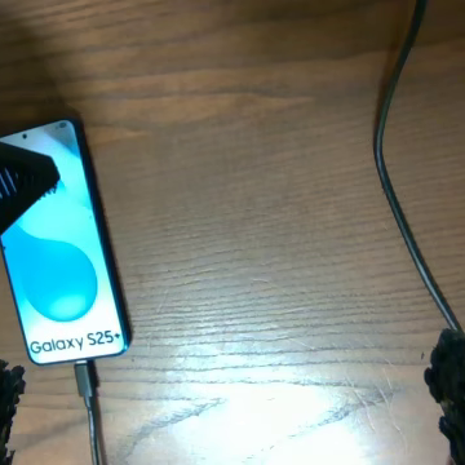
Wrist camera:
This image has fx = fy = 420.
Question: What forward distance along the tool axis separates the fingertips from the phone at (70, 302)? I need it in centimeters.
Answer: 16.1 centimetres

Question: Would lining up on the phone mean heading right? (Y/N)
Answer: N

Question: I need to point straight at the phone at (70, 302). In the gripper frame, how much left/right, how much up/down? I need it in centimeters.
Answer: 9.1 centimetres left and 8.8 centimetres down

